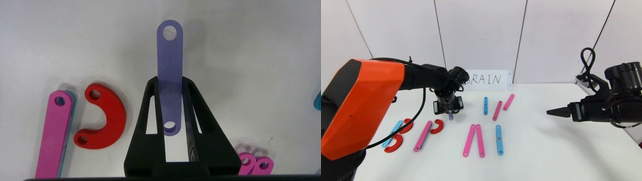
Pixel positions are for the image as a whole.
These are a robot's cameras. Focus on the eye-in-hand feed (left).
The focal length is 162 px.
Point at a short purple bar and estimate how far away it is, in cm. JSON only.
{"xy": [169, 75], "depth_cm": 12.3}
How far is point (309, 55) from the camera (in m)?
0.145
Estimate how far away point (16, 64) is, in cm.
14.6
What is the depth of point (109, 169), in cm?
17.8
